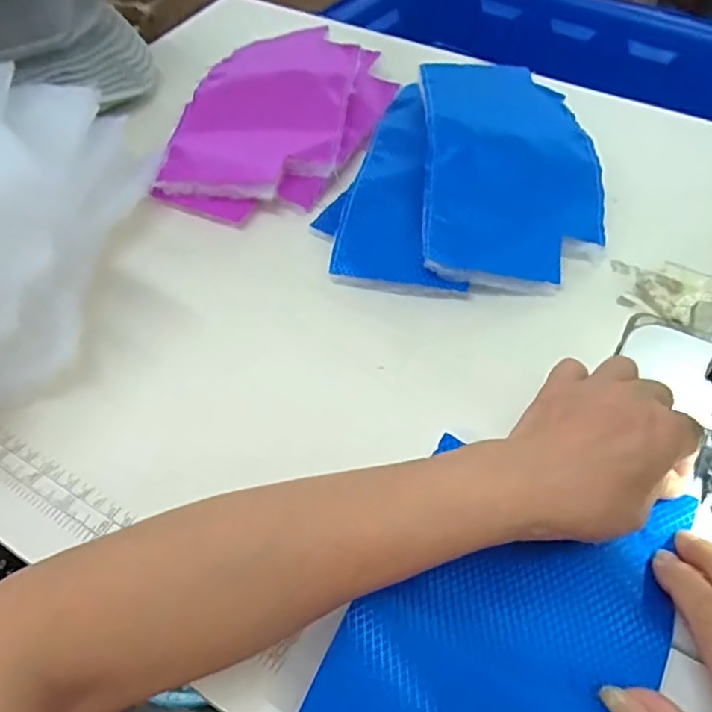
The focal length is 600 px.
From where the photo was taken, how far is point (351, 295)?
1.251ft

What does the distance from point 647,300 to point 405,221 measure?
0.522ft

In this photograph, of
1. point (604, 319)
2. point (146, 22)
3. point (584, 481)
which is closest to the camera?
point (584, 481)

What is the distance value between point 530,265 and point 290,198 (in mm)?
174

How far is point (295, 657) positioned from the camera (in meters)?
0.262

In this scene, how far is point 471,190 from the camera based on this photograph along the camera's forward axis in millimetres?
391

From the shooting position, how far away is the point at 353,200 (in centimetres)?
40.7

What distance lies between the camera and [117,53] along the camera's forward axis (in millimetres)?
504

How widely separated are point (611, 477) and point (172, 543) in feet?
0.566

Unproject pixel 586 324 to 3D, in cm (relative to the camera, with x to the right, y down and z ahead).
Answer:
(14.1, -1.9, 36.6)

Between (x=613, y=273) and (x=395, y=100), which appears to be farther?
(x=395, y=100)

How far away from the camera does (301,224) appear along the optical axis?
1.385ft

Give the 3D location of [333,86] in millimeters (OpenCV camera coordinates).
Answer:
(-17, -214, 475)

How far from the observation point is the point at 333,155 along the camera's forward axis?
0.444 m

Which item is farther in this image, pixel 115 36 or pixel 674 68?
pixel 674 68

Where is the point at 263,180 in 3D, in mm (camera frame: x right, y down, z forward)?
(-65, -124, 422)

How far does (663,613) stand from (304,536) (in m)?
0.167

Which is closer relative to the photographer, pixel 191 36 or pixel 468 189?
pixel 468 189

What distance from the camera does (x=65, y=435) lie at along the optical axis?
0.329 metres

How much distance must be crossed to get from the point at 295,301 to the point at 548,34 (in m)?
0.823

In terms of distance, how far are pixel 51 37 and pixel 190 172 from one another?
0.585ft

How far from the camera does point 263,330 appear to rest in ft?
1.205

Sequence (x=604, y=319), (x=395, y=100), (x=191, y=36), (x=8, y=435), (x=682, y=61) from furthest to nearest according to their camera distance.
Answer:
(x=682, y=61), (x=191, y=36), (x=395, y=100), (x=604, y=319), (x=8, y=435)
